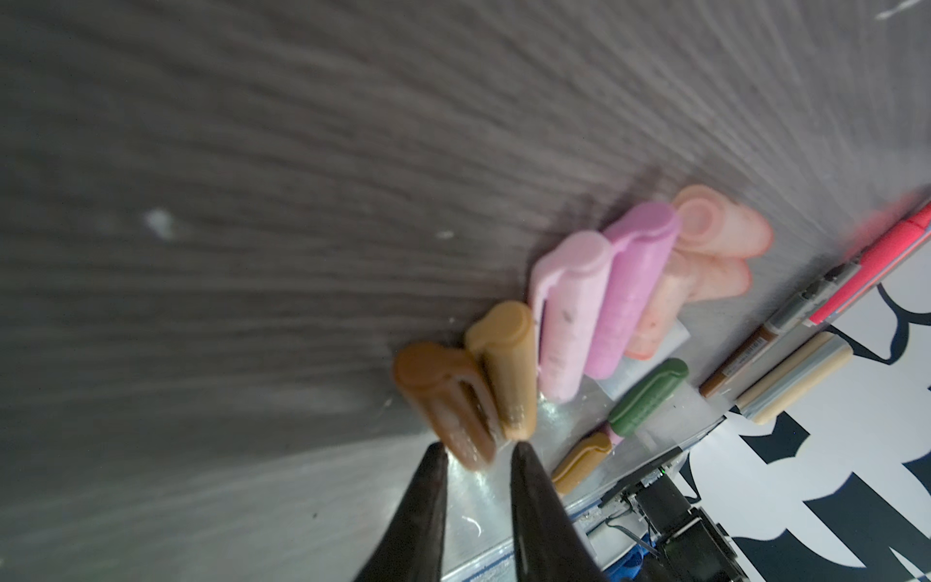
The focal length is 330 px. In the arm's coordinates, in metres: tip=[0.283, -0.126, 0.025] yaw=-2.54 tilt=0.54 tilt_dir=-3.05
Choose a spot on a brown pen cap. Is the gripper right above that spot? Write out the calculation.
Brown pen cap: at (434, 372)
Going straight down, the gripper lands at: (473, 463)
Gap right in the picture ≈ -0.006 m
Gap up in the picture ≈ 0.042 m
Picture right, in the arm's axes = (cos(yaw), sin(yaw)) = (cos(-2.54), sin(-2.54)) = (-0.824, -0.566)
Picture up, in the arm's axes = (-sin(yaw), cos(yaw)) = (0.566, -0.824)
Move = gap right × picture right + gap up × picture up = -0.006 × (-0.824, -0.566) + 0.042 × (0.566, -0.824) = (0.029, -0.031) m
Target = tip + move = (0.283, -0.126) + (0.029, -0.031) = (0.312, -0.157) m
Distance to move = √(0.029² + (-0.031)²) = 0.042 m
Lined up (within 0.02 m)? 0.042 ≥ 0.02, so no
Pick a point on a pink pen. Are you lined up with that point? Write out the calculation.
Pink pen: at (641, 235)
Going straight down, the gripper lands at: (473, 463)
Gap right in the picture ≈ 0.043 m
Gap up in the picture ≈ 0.060 m
Picture right, in the arm's axes = (cos(yaw), sin(yaw)) = (cos(-2.54), sin(-2.54)) = (-0.824, -0.566)
Picture up, in the arm's axes = (-sin(yaw), cos(yaw)) = (0.566, -0.824)
Move = gap right × picture right + gap up × picture up = 0.043 × (-0.824, -0.566) + 0.060 × (0.566, -0.824) = (-0.001, -0.074) m
Target = tip + move = (0.283, -0.126) + (-0.001, -0.074) = (0.282, -0.200) m
Distance to move = √((-0.001)² + (-0.074)²) = 0.074 m
Lined up (within 0.02 m)? 0.074 ≥ 0.02, so no
